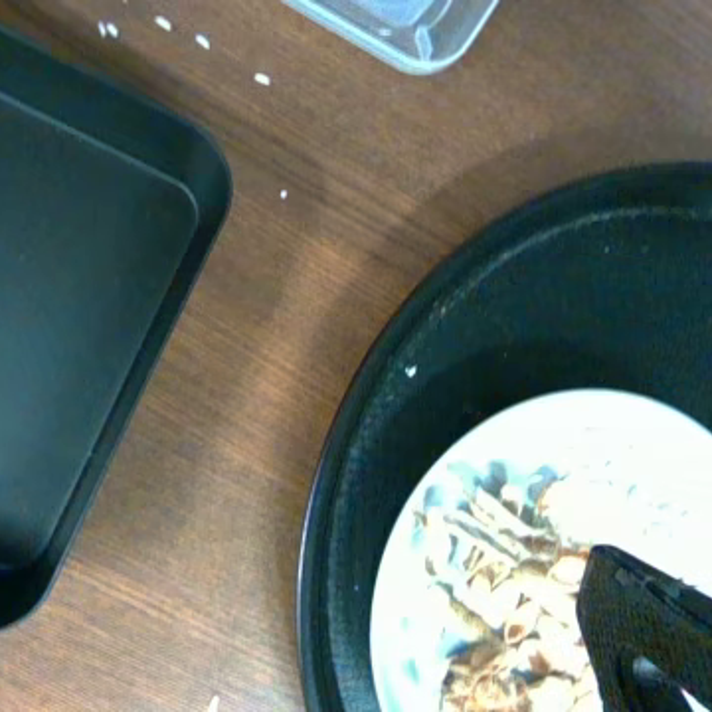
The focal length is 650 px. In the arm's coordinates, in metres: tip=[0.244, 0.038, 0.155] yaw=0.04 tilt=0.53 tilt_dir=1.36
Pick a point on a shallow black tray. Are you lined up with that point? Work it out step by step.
Shallow black tray: at (649, 285)
Going straight down, the gripper lands at: (210, 463)
Gap right in the picture ≈ 0.197 m
Gap up in the picture ≈ 0.079 m
Picture right, in the arm's axes = (cos(yaw), sin(yaw)) = (cos(0.04), sin(0.04)) = (0.999, 0.040)
Picture up, in the arm's axes = (-sin(yaw), cos(yaw)) = (-0.040, 0.999)
Move = gap right × picture right + gap up × picture up = 0.197 × (0.999, 0.040) + 0.079 × (-0.040, 0.999) = (0.194, 0.087) m
Goal = tip + move = (0.244, 0.038) + (0.194, 0.087) = (0.438, 0.125) m
Distance to move = √(0.194² + 0.087²) = 0.213 m
Lined up (within 0.02 m)? 0.213 ≥ 0.02, so no
